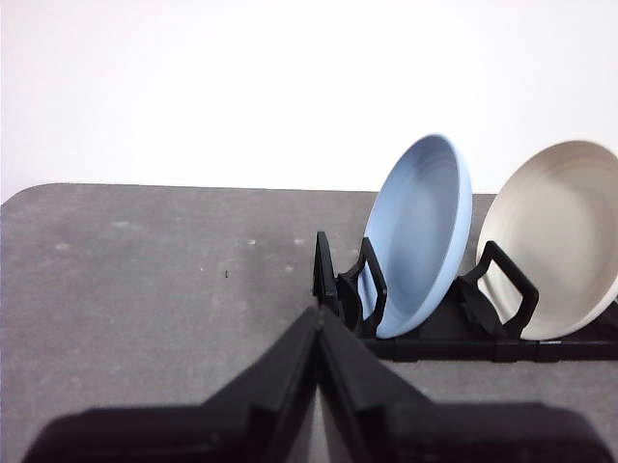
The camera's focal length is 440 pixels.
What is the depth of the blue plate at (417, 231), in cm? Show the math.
Real span ≈ 19.2 cm
Edges: (382, 337), (447, 141)
Span in the image = sqrt((447 - 382)^2 + (337 - 141)^2) = 206 px
Depth = focal length * real span / span in the image = 440 * 19.2 / 206 = 41.0 cm
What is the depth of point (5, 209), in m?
0.636
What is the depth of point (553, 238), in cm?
45.5
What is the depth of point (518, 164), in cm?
80.8
